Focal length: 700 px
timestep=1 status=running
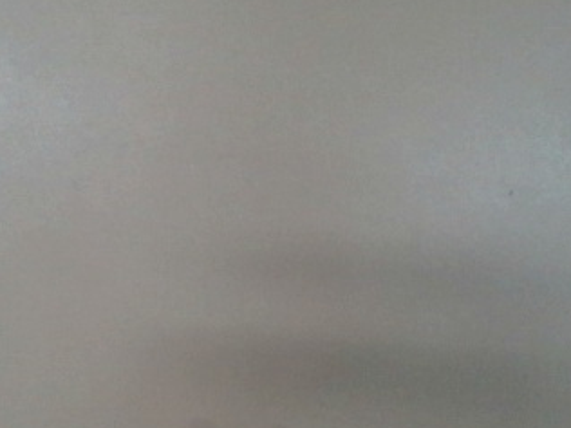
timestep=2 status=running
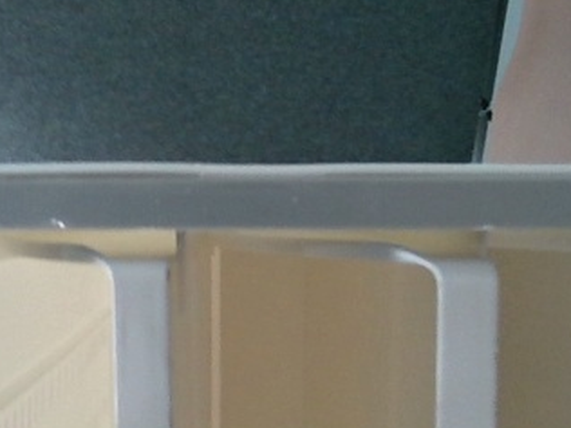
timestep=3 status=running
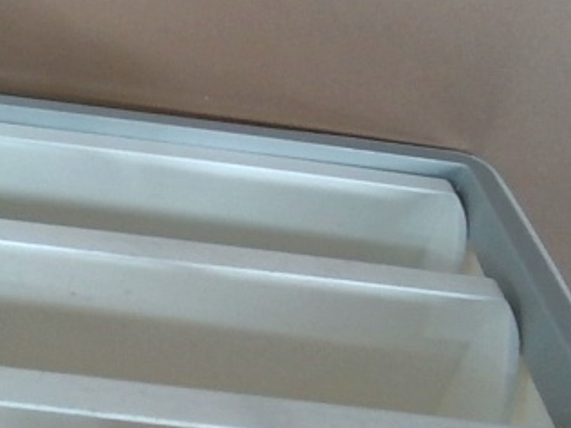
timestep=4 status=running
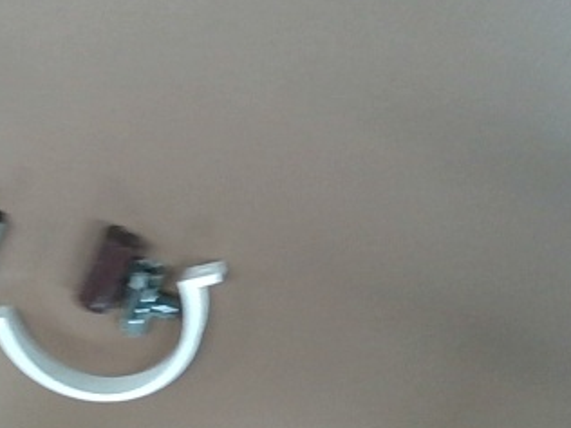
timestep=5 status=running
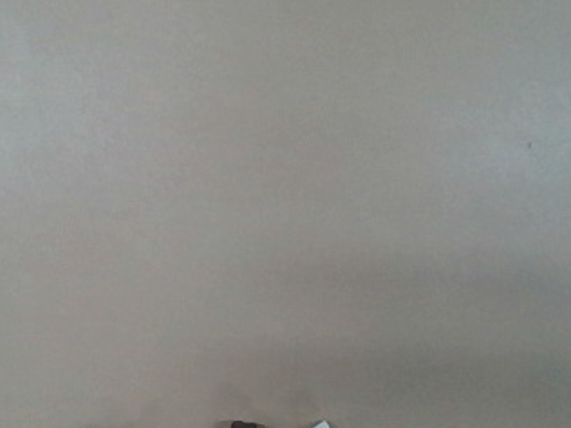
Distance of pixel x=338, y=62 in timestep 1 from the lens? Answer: 62.0 centimeters
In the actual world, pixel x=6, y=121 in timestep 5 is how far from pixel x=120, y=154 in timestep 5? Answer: 10.3 centimeters
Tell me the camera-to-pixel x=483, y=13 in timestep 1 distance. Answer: 64.2 centimeters
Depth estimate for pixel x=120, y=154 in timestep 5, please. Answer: 60.3 centimeters
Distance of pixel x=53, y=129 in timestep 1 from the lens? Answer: 57.7 centimeters
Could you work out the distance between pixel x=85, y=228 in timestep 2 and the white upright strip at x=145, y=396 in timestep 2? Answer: 3.7 centimeters
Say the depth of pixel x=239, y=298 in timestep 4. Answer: 52.1 centimeters
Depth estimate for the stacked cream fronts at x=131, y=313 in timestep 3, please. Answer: 24.1 centimeters
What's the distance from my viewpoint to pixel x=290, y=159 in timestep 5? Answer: 62.4 centimeters
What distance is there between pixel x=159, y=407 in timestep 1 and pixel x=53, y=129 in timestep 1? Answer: 26.0 centimeters
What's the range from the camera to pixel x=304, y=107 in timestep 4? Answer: 47.2 centimeters
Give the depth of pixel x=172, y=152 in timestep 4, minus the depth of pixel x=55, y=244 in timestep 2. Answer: 33.7 centimeters
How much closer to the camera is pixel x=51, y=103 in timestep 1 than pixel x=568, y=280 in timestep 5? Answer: 8.8 centimeters
